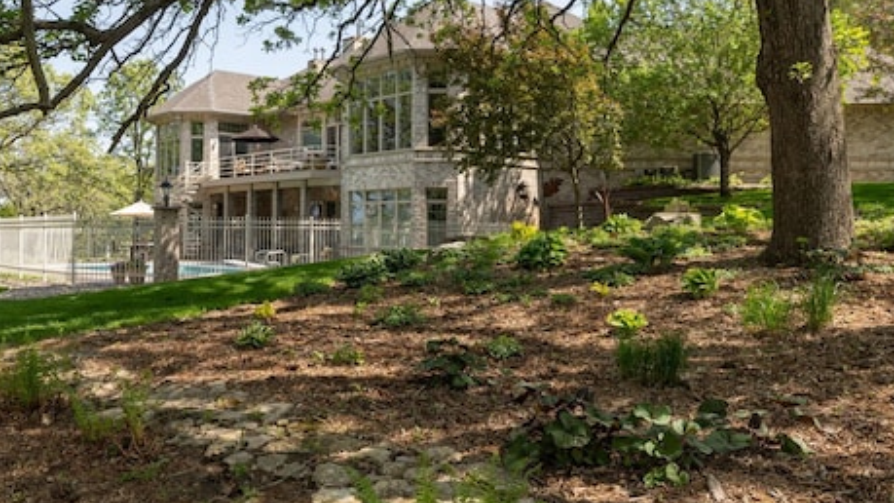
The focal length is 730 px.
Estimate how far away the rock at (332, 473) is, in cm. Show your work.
Endpoints: (312, 474), (351, 476)
Actual size ≈ 19.7 cm
Size in pixels = sqrt((351 - 312)^2 + (476 - 474)^2) = 39 px
Depth = focal length * actual size / size in pixels = 730 * 19.7 / 39 = 368.7 cm
